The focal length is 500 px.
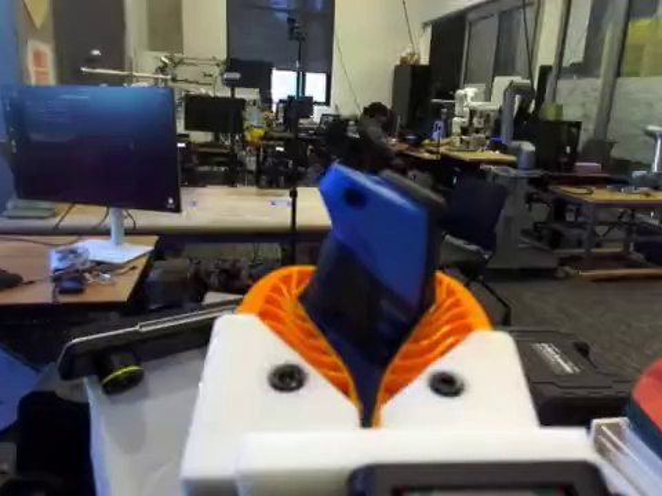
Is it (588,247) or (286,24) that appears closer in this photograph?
(588,247)

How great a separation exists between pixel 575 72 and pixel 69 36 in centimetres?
531.8

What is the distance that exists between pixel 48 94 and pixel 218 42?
4.746 m

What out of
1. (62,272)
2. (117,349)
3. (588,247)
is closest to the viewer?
(117,349)

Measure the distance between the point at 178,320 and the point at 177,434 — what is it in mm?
60

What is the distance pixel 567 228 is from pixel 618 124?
1875mm

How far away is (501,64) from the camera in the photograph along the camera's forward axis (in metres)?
6.270

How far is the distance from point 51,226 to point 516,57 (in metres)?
5.912

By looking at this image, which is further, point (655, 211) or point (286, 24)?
point (286, 24)

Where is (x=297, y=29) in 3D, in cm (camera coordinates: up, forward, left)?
(261.7, 602.0, 39.9)

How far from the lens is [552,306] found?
3.491 metres

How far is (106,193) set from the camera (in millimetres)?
1596

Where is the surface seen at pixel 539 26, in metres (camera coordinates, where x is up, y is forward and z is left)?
(2.660, 5.874, -2.506)

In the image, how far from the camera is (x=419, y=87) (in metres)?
6.145

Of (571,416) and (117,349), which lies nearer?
(117,349)

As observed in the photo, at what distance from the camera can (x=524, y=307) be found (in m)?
3.439

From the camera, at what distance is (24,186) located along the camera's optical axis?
167.0 cm

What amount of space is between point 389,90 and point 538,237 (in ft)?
9.991

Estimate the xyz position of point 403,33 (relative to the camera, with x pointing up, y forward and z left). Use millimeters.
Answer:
(2854, 6613, -964)

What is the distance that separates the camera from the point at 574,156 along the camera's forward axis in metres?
4.885

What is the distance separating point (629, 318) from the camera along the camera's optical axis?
333.6 cm

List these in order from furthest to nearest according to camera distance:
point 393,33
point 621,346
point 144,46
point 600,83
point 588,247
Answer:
point 393,33
point 600,83
point 144,46
point 588,247
point 621,346

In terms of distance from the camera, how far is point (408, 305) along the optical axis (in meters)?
0.160
